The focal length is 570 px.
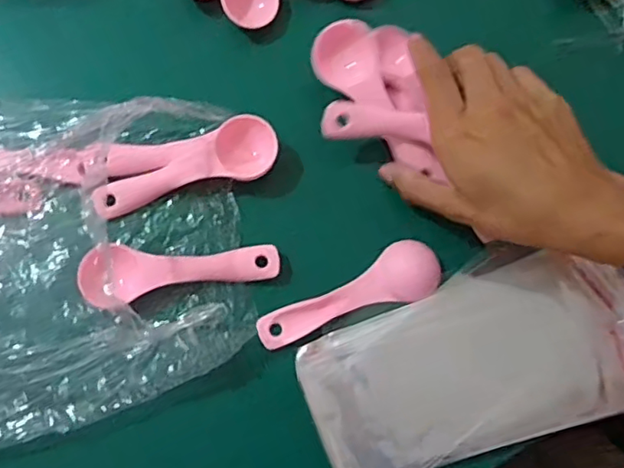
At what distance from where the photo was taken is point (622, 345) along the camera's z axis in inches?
13.37

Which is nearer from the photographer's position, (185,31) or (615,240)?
(615,240)

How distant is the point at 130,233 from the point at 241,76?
122 mm

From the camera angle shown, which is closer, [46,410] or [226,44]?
[46,410]

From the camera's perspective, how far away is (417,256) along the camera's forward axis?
0.35m

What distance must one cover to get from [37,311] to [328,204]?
185 mm

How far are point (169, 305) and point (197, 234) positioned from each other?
0.149 ft

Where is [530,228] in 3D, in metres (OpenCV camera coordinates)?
(0.108, -0.003, 0.297)

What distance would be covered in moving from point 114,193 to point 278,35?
0.15m

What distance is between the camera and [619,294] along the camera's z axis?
34.0 centimetres

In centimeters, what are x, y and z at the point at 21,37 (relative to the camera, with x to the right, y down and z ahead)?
(-18.3, -12.4, 34.2)

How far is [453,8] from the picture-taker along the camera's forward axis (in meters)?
0.39

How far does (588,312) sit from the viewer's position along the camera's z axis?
34.1cm

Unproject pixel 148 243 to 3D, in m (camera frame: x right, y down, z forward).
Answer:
(-0.098, 0.006, 0.331)

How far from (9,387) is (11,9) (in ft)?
0.76

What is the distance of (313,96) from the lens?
36.5cm

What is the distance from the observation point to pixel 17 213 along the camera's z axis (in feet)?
1.06

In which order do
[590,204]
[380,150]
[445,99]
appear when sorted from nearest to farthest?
[590,204] < [445,99] < [380,150]

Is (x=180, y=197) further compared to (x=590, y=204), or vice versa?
(x=180, y=197)

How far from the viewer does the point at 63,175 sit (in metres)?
0.33

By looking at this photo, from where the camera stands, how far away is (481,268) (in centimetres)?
34.1

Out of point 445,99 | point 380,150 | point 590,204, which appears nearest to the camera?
point 590,204

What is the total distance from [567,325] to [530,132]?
4.62 inches
